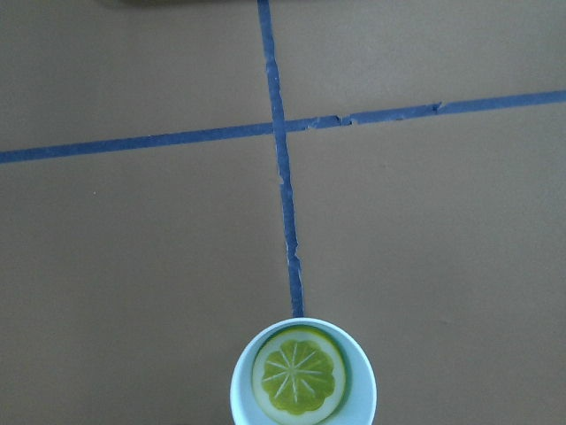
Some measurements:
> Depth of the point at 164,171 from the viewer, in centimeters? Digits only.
33
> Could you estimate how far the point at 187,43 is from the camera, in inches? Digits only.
14
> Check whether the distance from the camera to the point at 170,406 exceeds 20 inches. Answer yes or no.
no
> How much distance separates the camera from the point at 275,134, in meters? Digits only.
0.33
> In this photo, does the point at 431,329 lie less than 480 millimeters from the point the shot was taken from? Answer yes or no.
yes
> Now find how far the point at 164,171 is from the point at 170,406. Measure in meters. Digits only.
0.18
